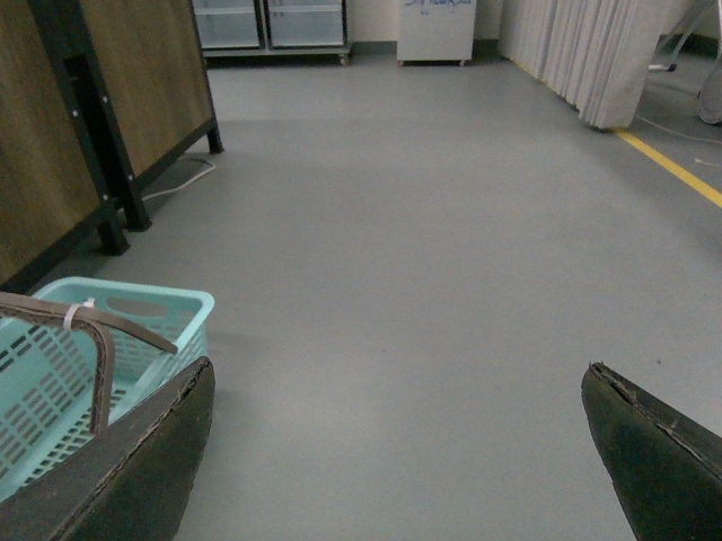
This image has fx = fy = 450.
Query: Given 200 cm, is the spot at 20,112 nearer the camera than that? (yes/no)
Result: yes
Query: Given 40 cm, is the spot at 64,201 nearer the camera than that? (yes/no)
Result: no
Query: Given 6 cm, is the spot at 194,449 nearer the camera than that? (yes/no)
Result: no
Query: Given 70 cm, is the spot at 81,79 nearer the camera than that? (yes/no)
Result: no
